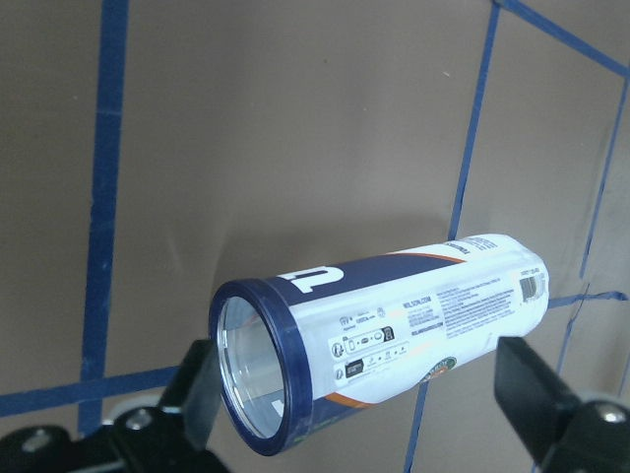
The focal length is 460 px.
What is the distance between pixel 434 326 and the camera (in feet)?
0.74

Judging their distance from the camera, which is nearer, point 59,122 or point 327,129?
point 59,122

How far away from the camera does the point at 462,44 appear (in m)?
0.30

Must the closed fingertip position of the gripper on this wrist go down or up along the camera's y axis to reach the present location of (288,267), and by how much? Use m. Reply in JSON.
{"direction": "up", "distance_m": 0.020}

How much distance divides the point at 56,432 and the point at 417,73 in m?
0.26

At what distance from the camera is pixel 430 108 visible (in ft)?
0.97

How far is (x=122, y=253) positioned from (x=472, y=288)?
0.18 meters

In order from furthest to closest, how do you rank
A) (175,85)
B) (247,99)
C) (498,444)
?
(498,444)
(247,99)
(175,85)

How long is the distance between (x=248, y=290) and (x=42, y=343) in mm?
87

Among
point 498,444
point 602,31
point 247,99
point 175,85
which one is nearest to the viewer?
point 175,85

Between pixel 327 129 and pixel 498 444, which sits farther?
pixel 498 444

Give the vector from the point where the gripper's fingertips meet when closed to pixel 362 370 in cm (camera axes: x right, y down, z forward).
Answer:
(0.6, 2.0, 3.9)

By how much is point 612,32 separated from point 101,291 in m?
0.47

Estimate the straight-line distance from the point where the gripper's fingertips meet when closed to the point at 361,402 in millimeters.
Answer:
58

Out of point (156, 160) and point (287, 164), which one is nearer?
point (156, 160)

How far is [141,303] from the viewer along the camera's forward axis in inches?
8.33

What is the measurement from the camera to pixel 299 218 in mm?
254

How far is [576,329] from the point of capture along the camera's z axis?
521 mm

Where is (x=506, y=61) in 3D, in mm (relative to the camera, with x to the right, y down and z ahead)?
(133, -125, 332)

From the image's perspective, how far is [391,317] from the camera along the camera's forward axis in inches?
8.36

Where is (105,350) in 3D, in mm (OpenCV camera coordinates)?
(-97, 52, 206)

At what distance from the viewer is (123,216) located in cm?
19.8

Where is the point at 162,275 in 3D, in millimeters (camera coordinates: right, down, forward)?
(-74, 19, 214)

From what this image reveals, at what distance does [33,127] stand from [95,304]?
76 millimetres

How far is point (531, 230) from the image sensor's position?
1.340ft

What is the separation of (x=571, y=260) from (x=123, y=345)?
0.43m

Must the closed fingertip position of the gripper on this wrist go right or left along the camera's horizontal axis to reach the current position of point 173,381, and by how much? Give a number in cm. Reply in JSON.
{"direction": "left", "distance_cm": 4.9}
